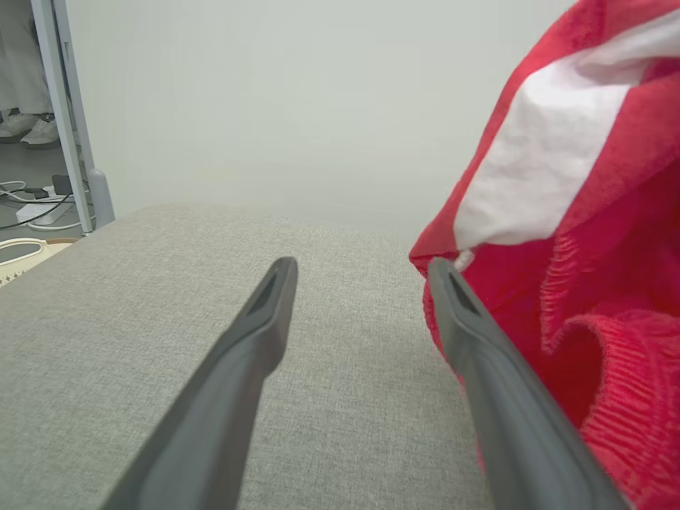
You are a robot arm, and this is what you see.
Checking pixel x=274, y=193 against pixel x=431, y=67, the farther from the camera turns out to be pixel x=274, y=193.
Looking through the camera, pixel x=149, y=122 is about 77.8 centimeters away.
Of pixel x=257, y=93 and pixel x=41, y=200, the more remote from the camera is pixel x=41, y=200.
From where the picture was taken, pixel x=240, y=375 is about 7.0 centimeters away.
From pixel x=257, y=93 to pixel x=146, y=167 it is 33.9 centimeters.
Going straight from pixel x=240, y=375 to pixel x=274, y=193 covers 75.8 centimeters.
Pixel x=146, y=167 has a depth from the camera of 83.6 centimeters.
